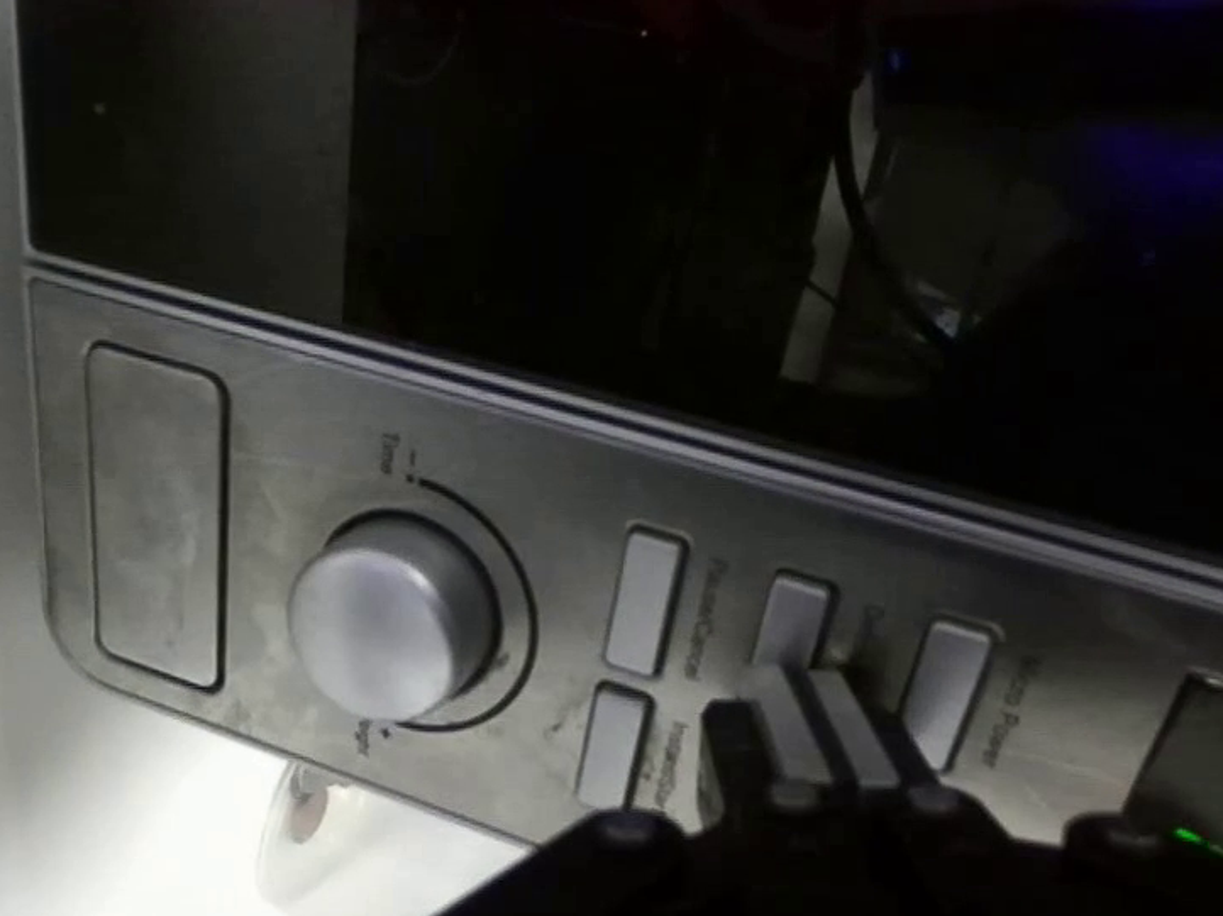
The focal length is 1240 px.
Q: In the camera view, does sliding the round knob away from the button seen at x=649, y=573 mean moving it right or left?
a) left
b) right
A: a
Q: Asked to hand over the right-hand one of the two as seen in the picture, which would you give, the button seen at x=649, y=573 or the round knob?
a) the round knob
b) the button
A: b
